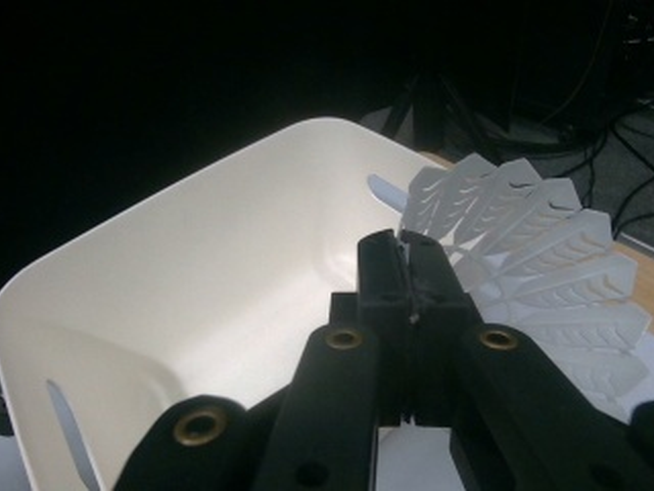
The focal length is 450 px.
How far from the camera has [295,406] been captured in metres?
0.059

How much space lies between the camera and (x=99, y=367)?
1.053 feet

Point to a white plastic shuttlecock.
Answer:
[540,269]

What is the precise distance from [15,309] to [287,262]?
20.7 centimetres

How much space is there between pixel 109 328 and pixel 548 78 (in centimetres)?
138.1

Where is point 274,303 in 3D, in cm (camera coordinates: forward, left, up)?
(41.0, 4.7, -5.3)

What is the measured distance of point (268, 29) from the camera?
1240 millimetres

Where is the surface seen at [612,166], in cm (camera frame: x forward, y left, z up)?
(140.9, -94.1, 26.0)

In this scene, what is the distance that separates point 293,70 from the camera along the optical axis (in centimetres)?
133.8

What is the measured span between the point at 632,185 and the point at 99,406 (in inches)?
60.81

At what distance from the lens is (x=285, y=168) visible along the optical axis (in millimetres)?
361

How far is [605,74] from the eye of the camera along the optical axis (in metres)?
1.261

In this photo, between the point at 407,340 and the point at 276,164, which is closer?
the point at 407,340

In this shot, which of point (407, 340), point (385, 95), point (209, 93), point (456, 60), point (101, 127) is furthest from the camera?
point (385, 95)

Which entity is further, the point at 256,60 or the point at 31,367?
the point at 256,60

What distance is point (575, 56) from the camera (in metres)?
1.195

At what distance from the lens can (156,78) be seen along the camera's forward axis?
1139mm

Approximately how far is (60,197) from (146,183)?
0.686 ft
